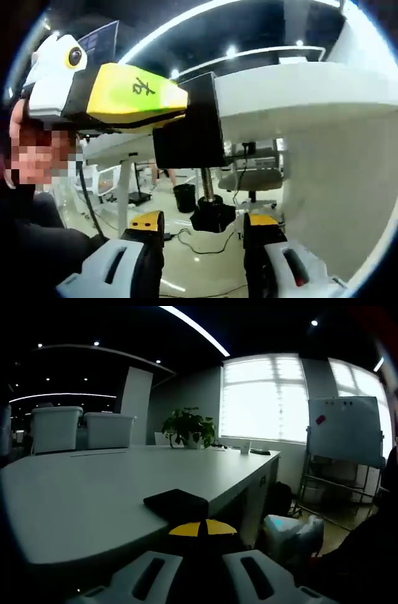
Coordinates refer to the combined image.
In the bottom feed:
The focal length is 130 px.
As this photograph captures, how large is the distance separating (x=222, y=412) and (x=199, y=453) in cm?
229.8

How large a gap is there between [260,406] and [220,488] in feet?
8.114

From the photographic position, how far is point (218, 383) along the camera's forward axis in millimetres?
2713

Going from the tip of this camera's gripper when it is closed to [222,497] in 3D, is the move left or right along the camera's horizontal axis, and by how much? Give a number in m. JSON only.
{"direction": "right", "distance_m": 0.029}

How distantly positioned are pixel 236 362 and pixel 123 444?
2.923m

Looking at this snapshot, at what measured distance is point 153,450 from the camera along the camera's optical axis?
29.61 inches

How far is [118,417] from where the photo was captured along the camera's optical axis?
2.471ft

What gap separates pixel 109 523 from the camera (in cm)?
8.0

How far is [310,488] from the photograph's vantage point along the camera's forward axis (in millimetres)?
1435

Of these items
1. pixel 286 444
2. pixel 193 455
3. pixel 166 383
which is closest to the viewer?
pixel 193 455

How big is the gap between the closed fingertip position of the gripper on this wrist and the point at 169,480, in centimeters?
11.2

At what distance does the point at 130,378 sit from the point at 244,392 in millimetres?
2938

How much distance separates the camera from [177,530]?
0.081m

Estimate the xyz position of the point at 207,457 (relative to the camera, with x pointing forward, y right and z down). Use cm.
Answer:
(55.1, 1.7, 1.2)

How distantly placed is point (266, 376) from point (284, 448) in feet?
4.818

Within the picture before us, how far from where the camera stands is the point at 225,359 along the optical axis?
8.249 ft

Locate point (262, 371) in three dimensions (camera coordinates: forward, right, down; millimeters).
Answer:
(2058, 1211, -1695)

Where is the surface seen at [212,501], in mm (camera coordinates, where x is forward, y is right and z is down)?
(149, 11, 56)

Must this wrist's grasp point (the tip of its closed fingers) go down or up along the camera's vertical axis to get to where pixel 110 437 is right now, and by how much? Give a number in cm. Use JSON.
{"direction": "up", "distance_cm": 17.1}

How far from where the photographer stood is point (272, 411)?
2.063m

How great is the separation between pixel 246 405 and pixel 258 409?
0.839ft

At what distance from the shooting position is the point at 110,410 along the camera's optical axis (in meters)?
3.744

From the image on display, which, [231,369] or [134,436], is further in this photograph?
[134,436]

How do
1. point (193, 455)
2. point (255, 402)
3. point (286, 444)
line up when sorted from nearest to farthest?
point (193, 455)
point (286, 444)
point (255, 402)

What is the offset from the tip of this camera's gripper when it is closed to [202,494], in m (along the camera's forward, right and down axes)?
(0.045, 0.001, 0.002)

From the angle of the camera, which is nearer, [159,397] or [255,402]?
[255,402]

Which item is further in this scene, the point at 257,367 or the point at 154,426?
the point at 154,426
